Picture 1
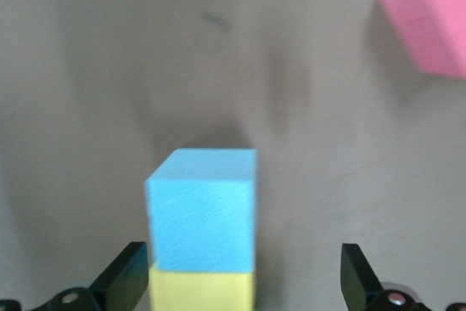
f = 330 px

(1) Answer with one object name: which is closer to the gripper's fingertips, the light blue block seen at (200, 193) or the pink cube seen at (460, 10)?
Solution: the light blue block
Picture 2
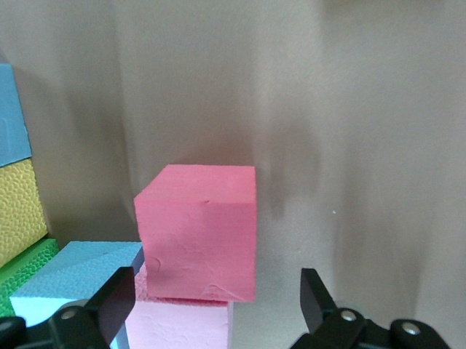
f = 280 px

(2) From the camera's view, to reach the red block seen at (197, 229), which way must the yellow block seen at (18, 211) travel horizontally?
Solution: right
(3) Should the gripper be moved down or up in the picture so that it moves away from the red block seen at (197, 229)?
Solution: down
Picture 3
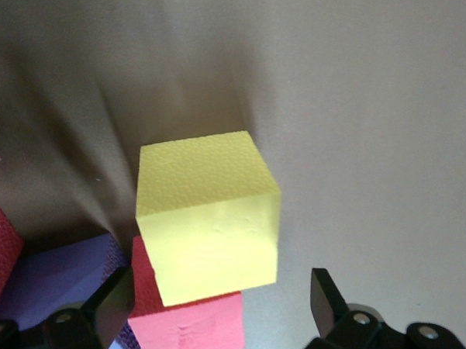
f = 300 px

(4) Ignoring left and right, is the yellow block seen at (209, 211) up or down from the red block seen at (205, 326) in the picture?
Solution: up
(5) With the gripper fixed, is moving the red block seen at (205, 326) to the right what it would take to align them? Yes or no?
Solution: yes
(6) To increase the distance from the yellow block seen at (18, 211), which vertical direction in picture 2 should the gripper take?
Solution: down
